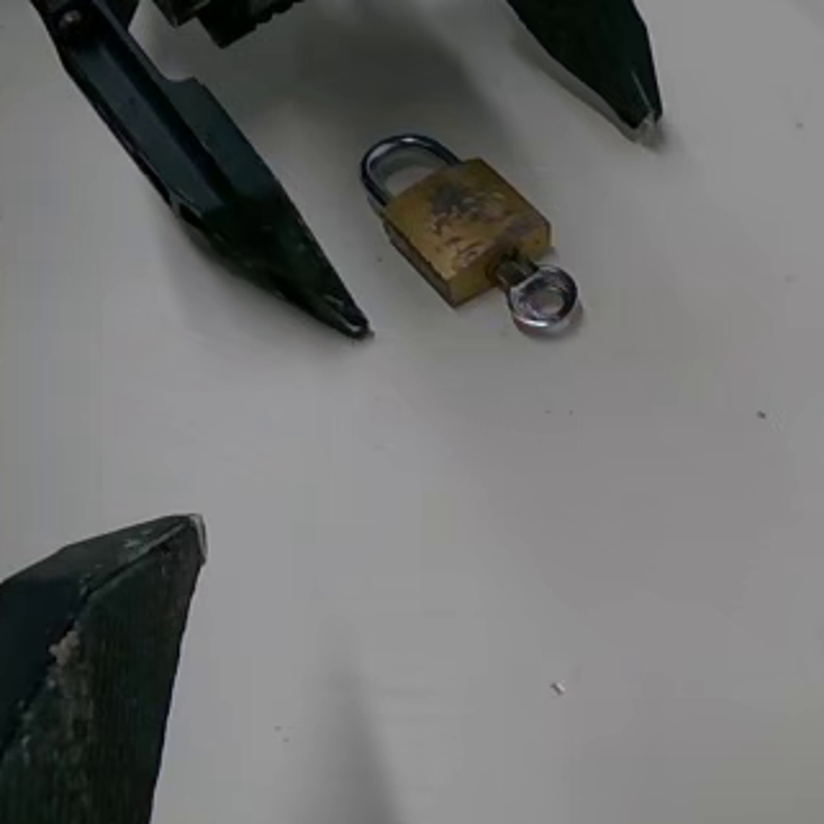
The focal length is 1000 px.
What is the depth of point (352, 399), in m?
0.175
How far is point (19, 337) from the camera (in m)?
0.183
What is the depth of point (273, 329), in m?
0.182
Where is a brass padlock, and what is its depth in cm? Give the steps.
Pixel: (460, 222)
Endpoints: (425, 279), (514, 190)
Apparent size = sqrt((514 - 425)^2 + (279 - 190)^2) = 126 px
Actual size: about 2.4 cm
Depth = focal length * actual size / apparent size = 1000 * 2.4 / 126 = 19.0 cm
